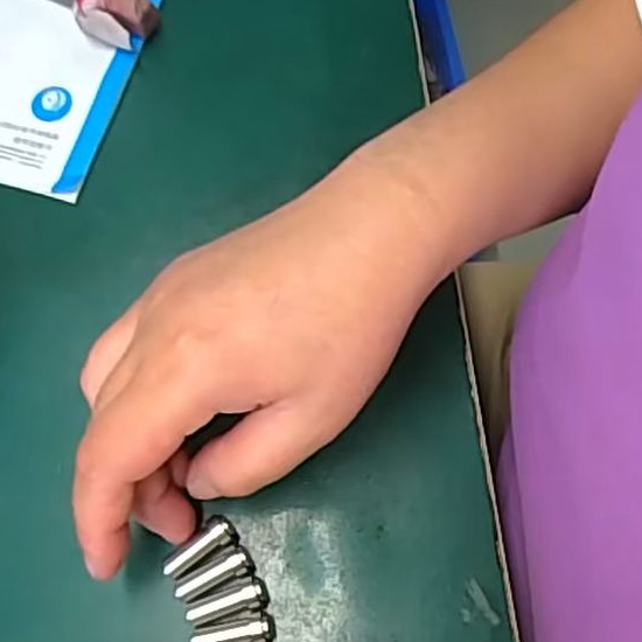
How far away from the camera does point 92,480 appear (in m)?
0.228

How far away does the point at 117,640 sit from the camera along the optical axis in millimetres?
268

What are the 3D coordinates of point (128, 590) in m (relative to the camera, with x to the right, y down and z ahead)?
(-0.067, 0.095, 0.273)

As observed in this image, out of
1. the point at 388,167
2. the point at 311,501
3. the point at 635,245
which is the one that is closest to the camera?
the point at 635,245

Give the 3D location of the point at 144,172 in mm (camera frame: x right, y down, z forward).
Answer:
(-71, -59, 339)

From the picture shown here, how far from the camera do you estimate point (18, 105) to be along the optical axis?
1.161 feet

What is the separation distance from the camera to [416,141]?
0.253 meters

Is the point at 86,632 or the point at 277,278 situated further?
the point at 86,632

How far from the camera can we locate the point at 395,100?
13.46 inches

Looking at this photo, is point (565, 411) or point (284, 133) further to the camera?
point (284, 133)

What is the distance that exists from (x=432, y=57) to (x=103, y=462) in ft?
3.643

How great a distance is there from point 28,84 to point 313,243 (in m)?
0.188

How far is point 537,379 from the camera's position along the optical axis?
0.252m

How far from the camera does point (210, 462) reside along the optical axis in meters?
0.253

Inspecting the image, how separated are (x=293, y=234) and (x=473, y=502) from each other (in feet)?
0.379

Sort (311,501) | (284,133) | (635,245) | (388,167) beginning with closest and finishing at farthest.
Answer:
1. (635,245)
2. (388,167)
3. (311,501)
4. (284,133)

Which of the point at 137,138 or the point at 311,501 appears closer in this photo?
the point at 311,501

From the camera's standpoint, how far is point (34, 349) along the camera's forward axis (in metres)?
0.311

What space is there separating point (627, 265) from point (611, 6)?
129mm

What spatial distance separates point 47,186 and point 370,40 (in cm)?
14.9

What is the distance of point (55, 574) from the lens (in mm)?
280

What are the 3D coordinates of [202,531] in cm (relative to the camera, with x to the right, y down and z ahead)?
(-4.1, 7.3, 27.0)

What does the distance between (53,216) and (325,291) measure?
0.508 feet
